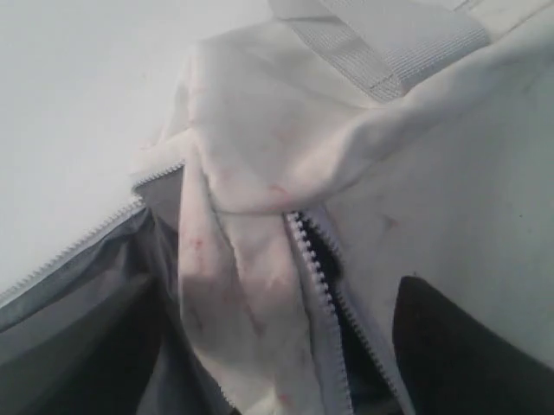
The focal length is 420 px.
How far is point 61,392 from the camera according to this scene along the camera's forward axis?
64 millimetres

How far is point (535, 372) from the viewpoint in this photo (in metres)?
0.075

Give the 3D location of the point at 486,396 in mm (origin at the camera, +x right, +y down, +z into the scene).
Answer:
(36, 36, 74)

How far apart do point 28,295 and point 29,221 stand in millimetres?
44

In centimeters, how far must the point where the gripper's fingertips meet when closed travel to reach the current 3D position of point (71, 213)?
19.0

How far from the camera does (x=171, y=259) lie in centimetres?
24.9

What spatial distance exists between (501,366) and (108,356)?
0.073 meters

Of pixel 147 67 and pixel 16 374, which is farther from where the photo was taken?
pixel 147 67

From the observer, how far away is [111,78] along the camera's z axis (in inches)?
10.64

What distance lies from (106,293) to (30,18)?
0.176 m

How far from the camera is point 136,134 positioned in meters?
0.269

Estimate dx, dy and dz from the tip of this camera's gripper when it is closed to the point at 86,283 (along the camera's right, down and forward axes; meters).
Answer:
(-0.111, 0.023, 0.129)

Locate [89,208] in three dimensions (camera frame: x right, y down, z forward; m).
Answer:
(-0.114, 0.013, 0.262)

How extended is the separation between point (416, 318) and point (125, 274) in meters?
0.192

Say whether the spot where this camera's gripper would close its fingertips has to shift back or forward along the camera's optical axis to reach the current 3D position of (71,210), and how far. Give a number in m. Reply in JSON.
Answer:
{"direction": "forward", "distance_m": 0.142}

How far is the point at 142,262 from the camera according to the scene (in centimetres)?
25.5

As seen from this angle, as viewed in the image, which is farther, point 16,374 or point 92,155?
point 92,155

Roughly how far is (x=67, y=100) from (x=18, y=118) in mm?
31

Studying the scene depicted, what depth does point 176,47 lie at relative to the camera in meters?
0.274

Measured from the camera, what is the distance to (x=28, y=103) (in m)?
0.263

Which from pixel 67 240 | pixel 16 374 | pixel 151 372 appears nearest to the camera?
pixel 16 374

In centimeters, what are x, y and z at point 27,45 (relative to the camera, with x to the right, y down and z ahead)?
(-15.4, -8.9, 26.6)

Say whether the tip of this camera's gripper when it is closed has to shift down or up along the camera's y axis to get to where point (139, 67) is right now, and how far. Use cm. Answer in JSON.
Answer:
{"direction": "up", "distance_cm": 10.9}

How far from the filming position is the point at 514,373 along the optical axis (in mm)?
74

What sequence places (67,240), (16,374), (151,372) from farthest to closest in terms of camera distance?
(67,240), (151,372), (16,374)

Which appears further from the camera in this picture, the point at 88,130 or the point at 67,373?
the point at 88,130

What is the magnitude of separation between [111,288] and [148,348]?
0.156m
